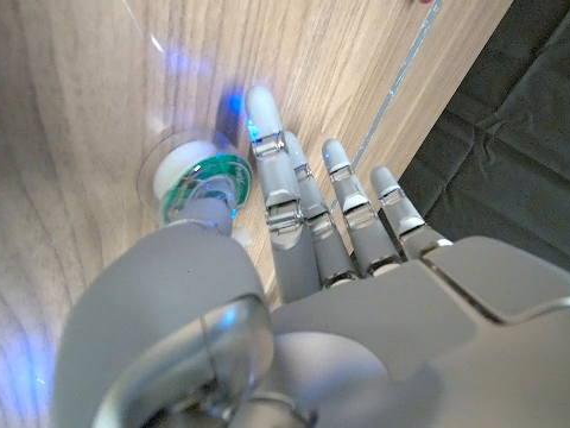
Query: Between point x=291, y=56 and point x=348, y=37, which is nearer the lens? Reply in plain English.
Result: Point x=291, y=56 is the nearer one.
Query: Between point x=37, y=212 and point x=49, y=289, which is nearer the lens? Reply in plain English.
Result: Point x=37, y=212 is the nearer one.
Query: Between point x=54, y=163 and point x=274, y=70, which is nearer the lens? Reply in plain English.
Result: Point x=54, y=163 is the nearer one.
